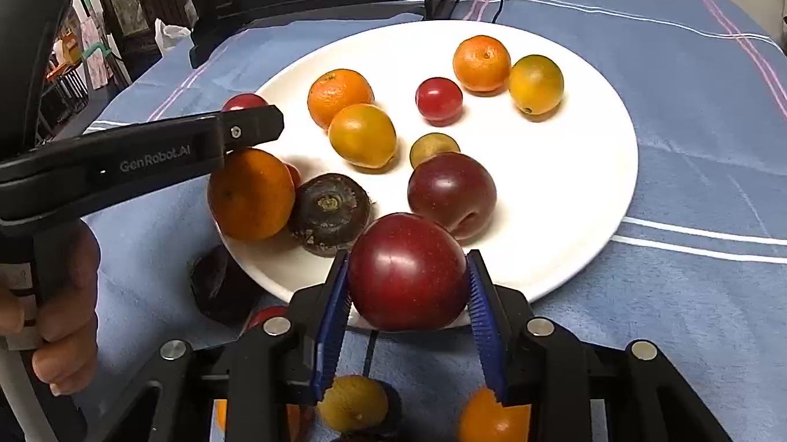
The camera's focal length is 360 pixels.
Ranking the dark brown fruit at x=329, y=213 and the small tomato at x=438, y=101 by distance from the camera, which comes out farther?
It's the small tomato.

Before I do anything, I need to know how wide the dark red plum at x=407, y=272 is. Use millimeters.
I'd estimate 36 millimeters.

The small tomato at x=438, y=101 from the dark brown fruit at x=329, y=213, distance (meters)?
That's roughly 0.100 meters.

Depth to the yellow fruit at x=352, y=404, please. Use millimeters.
Around 112 millimeters.

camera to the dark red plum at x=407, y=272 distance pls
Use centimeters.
The dark red plum at x=407, y=272 sits about 9.6 centimeters away.

